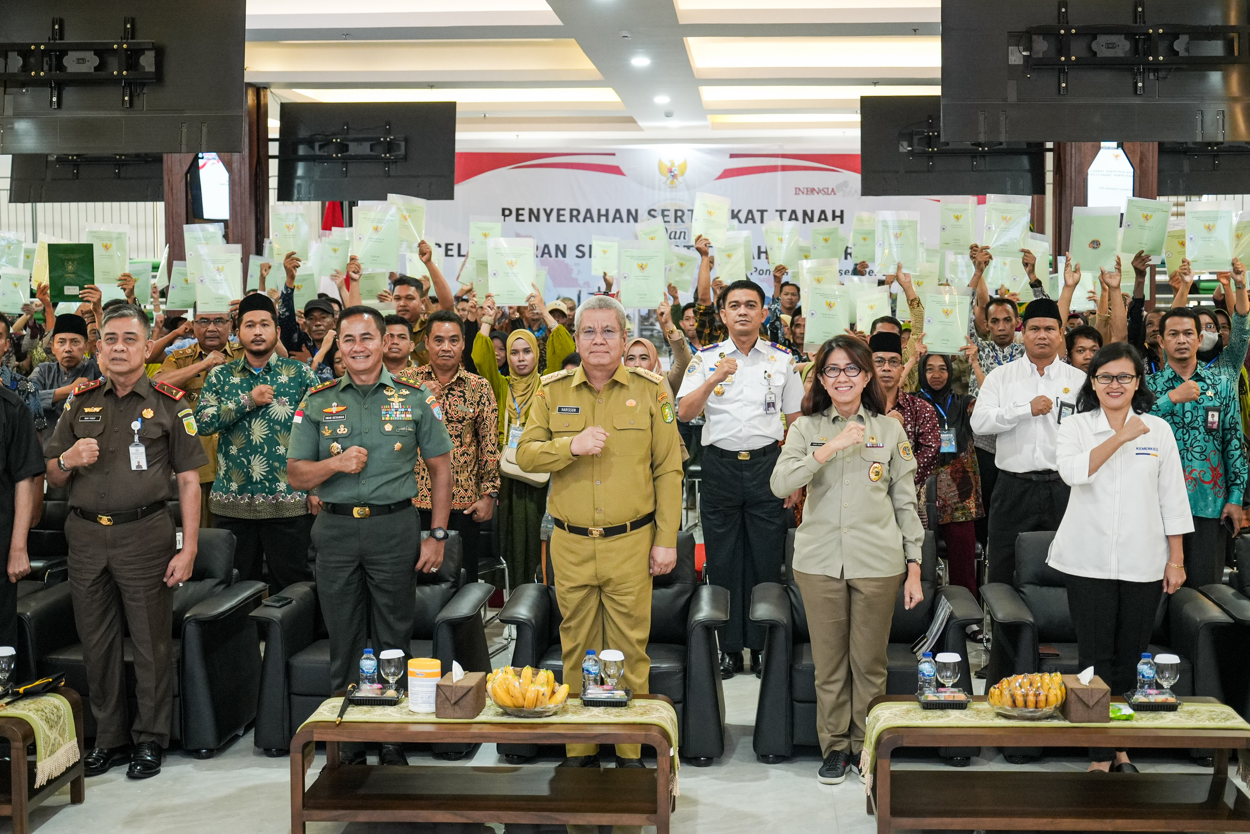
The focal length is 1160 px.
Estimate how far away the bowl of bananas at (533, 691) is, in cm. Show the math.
Opposite edges: (487, 691), (569, 691)
Physical size ≈ 24.6 cm
Size in pixels = 569 − 487 = 82 px
Distance from the camera = focal length × physical size / size in pixels = 1160 × 24.6 / 82 = 348.0 cm
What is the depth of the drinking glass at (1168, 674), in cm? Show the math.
Opposite edges: (1169, 653), (1169, 691)
Physical size ≈ 11.7 cm
Size in pixels = 691 − 653 = 38 px
Distance from the camera = focal length × physical size / size in pixels = 1160 × 11.7 / 38 = 357.2 cm
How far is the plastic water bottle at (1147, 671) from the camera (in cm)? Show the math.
Opposite edges: (1145, 651), (1145, 690)
Physical size ≈ 12.3 cm
Size in pixels = 690 − 651 = 39 px
Distance from the camera = focal length × physical size / size in pixels = 1160 × 12.3 / 39 = 365.8 cm
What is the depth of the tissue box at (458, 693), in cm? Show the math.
Opposite edges: (435, 696), (485, 696)
Physical size ≈ 15.0 cm
Size in pixels = 485 − 435 = 50 px
Distance from the camera = focal length × physical size / size in pixels = 1160 × 15.0 / 50 = 348.0 cm
